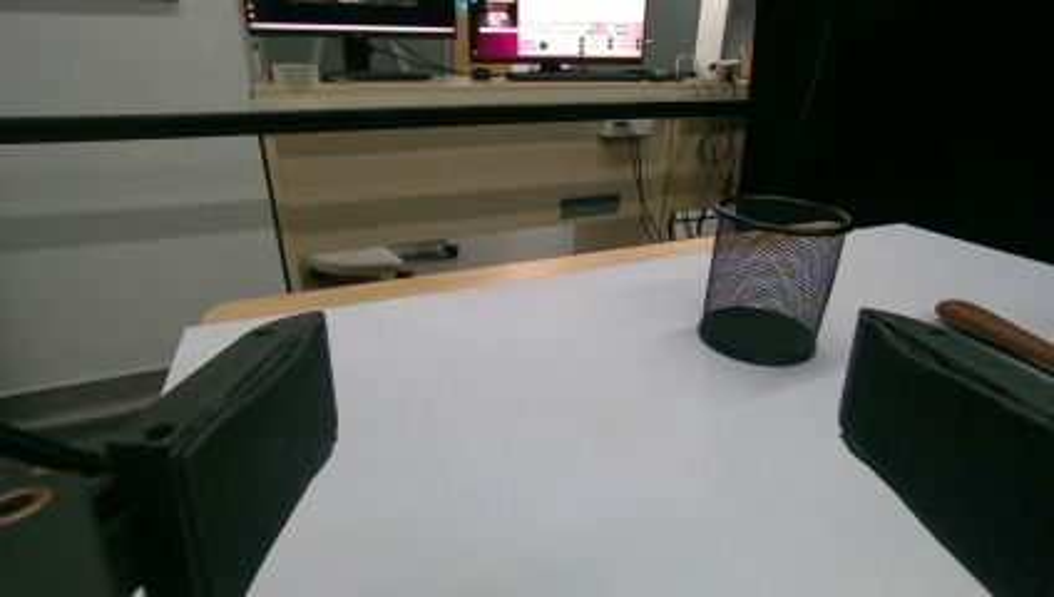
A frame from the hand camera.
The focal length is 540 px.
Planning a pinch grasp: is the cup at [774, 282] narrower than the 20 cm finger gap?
yes

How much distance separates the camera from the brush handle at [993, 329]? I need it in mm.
391

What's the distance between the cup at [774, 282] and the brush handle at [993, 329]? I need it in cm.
18.9

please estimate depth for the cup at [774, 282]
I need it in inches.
13.7

